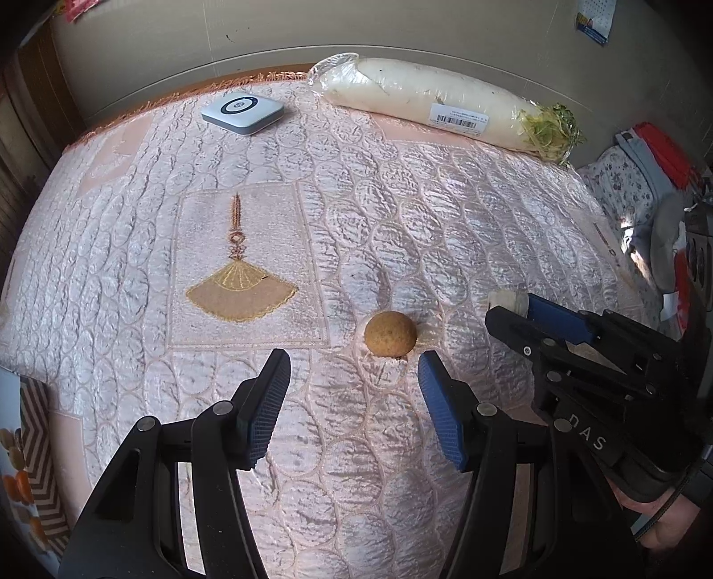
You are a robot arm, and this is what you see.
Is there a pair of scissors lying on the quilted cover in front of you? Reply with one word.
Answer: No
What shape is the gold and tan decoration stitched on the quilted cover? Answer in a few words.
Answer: An open hand fan
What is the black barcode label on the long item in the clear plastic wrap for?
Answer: The label on the wrapped item isn't black; it is white with a dark barcode printed on it.
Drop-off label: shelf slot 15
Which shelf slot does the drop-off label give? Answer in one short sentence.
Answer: The label gives shelf slot 15.
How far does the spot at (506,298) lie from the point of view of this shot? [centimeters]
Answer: 15.1
